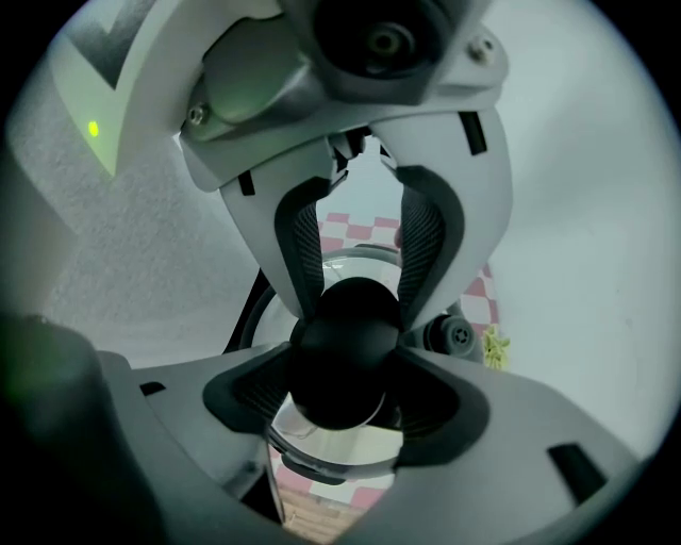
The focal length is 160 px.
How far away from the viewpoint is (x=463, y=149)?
0.039 m

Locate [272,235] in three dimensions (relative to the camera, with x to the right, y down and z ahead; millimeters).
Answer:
(-33, -17, 75)

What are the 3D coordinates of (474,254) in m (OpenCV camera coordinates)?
(0.062, -0.007, 0.062)

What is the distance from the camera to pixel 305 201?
0.065 m

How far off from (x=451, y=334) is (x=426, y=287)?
45 mm

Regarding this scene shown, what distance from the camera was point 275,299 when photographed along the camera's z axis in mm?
173

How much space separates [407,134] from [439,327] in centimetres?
12.6

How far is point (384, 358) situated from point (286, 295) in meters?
0.069

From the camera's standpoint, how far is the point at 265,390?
0.168ft

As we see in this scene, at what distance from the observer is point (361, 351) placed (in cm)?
7.6

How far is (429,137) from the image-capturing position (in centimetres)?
4.0

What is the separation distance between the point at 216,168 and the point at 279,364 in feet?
0.301

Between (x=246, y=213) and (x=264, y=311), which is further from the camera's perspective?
(x=264, y=311)

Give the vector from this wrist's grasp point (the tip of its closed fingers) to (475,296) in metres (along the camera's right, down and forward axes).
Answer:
(0.361, 0.018, 0.243)

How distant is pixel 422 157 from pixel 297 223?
64mm

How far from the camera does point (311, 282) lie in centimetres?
10.4

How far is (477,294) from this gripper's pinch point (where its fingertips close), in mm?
444

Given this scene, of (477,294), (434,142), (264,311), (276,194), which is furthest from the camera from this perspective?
(477,294)

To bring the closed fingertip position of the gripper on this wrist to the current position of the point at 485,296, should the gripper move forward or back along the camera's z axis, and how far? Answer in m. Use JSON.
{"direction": "forward", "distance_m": 0.237}

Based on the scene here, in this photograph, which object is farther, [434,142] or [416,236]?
[416,236]

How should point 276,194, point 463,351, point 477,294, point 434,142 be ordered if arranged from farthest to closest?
point 477,294, point 463,351, point 276,194, point 434,142

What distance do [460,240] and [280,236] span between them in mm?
83

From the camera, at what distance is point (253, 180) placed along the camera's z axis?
5.8 cm

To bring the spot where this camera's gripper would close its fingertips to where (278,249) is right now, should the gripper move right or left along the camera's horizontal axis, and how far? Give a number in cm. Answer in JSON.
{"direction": "left", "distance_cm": 2.5}

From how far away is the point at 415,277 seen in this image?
8.8 cm

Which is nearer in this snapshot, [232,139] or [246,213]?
[232,139]

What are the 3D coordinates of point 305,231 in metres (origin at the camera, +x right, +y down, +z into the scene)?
(-0.021, -0.023, 0.094)
